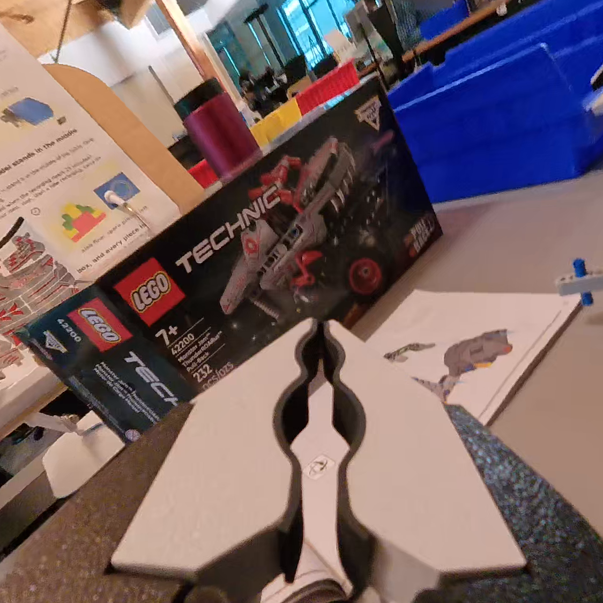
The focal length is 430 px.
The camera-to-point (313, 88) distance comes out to 208 centimeters.
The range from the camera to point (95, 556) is 6 centimeters.
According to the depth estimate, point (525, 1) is 307 centimeters from the camera.
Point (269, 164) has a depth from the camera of 31 centimeters.
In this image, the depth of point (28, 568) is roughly 6 centimeters.
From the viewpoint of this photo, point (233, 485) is 7 centimeters away.
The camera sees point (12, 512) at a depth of 41 centimeters.
